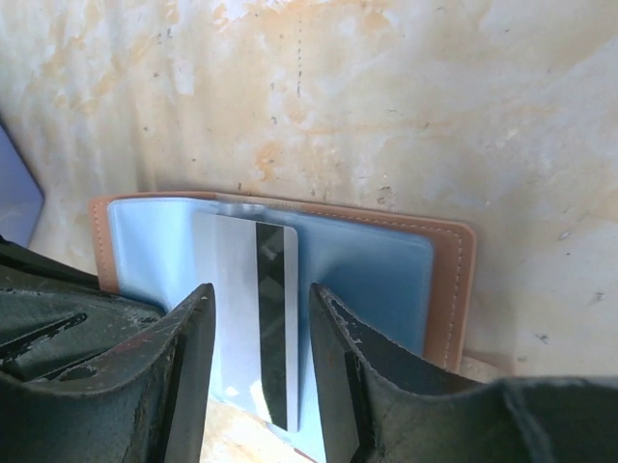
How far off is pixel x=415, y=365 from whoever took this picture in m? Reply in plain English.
0.08 m, roughly.
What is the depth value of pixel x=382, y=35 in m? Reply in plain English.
Somewhere near 0.13 m.
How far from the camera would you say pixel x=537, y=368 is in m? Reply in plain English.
0.12 m or so.
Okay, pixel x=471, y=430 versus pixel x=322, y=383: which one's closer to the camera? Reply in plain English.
Should be pixel x=471, y=430.
